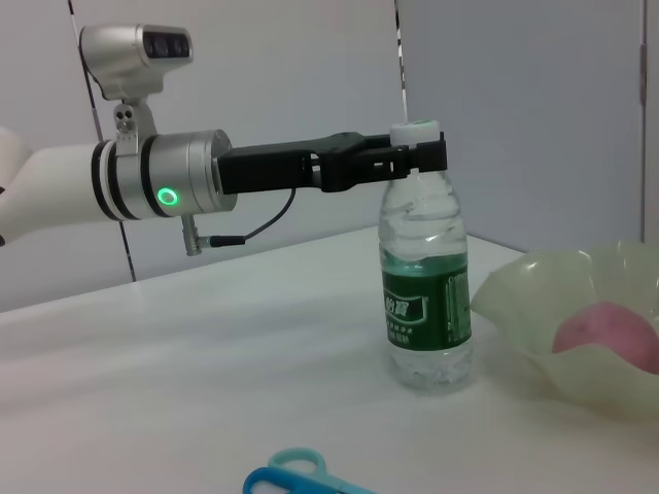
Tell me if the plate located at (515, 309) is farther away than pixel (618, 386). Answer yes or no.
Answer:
Yes.
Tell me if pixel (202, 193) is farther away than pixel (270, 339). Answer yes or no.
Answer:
No.
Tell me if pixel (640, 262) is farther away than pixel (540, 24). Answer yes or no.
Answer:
No.
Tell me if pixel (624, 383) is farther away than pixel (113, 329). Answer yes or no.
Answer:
No.
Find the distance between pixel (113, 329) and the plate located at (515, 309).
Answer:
372 mm.
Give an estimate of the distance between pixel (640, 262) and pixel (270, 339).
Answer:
305 mm.
